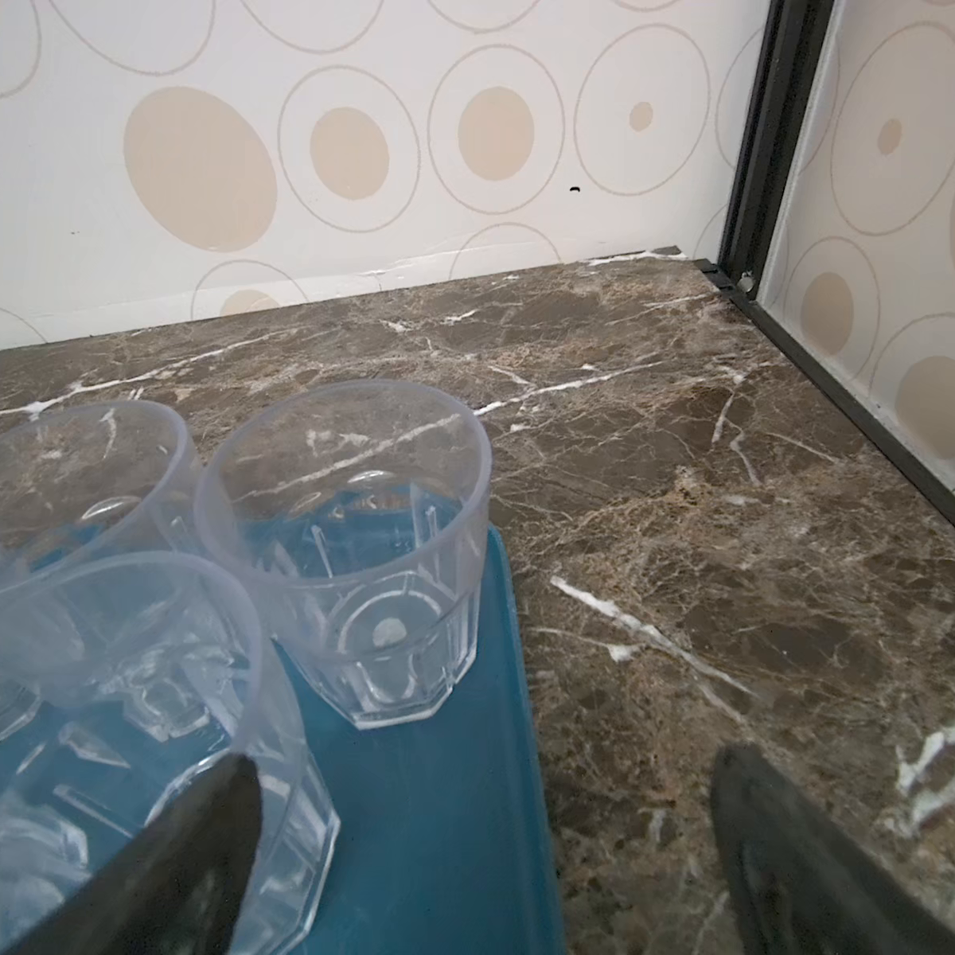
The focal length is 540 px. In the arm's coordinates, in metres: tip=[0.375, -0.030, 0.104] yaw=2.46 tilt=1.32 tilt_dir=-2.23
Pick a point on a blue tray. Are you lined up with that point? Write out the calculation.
Blue tray: at (442, 877)
Where the gripper would land if lowered straight down: (515, 914)
Gap right in the picture ≈ -0.021 m
Gap up in the picture ≈ 0.009 m
Picture right, in the arm's axes = (cos(yaw), sin(yaw)) = (cos(2.46), sin(2.46)) = (-0.777, 0.630)
Picture up, in the arm's axes = (-sin(yaw), cos(yaw)) = (-0.630, -0.777)
Move = gap right × picture right + gap up × picture up = -0.021 × (-0.777, 0.630) + 0.009 × (-0.630, -0.777) = (0.011, -0.020) m
Goal = tip + move = (0.375, -0.030) + (0.011, -0.020) = (0.386, -0.050) m
Distance to move = √(0.011² + (-0.020)²) = 0.023 m
Lined up (within 0.02 m)? 0.023 ≥ 0.02, so no
